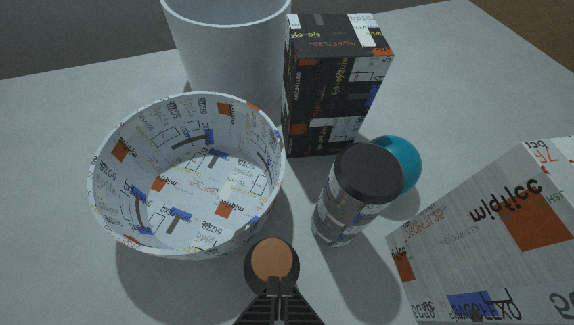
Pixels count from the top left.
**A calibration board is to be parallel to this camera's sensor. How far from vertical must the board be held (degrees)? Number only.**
58

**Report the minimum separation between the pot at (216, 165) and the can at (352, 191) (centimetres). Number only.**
3.8

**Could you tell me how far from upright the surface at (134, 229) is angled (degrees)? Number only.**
9

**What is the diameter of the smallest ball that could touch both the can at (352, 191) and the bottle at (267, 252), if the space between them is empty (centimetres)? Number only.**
4.0

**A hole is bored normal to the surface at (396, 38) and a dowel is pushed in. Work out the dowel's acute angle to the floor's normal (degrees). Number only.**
0

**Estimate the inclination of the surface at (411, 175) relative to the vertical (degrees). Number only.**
39

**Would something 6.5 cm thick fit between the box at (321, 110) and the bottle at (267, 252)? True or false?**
True

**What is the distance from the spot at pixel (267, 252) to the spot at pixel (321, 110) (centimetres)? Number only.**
15.6

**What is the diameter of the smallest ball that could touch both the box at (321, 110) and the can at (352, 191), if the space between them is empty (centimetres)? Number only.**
7.1

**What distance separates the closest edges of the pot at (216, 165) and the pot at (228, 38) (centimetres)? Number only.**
4.5

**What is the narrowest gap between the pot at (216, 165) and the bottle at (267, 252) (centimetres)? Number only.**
1.1

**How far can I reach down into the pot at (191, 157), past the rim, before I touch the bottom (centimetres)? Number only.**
8.3

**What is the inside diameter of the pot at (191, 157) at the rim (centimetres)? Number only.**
16.8

